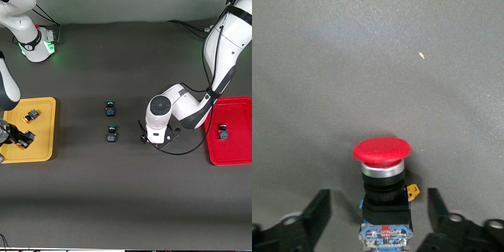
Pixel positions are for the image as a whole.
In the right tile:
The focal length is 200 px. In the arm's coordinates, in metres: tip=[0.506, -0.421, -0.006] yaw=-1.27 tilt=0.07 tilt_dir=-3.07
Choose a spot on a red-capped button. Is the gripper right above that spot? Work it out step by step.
Red-capped button: at (381, 157)
Going straight down, the gripper lands at: (380, 205)
Gap right in the picture ≈ 0.005 m
Gap up in the picture ≈ 0.049 m
Picture right, in the arm's axes = (cos(yaw), sin(yaw)) = (cos(-1.27), sin(-1.27)) = (0.296, -0.955)
Picture up, in the arm's axes = (-sin(yaw), cos(yaw)) = (0.955, 0.296)
Move = gap right × picture right + gap up × picture up = 0.005 × (0.296, -0.955) + 0.049 × (0.955, 0.296) = (0.048, 0.010) m
Goal = tip + move = (0.506, -0.421) + (0.048, 0.010) = (0.554, -0.411) m
Length of the move = √(0.048² + 0.010²) = 0.049 m
Lined up (within 0.02 m)? 0.049 ≥ 0.02, so no
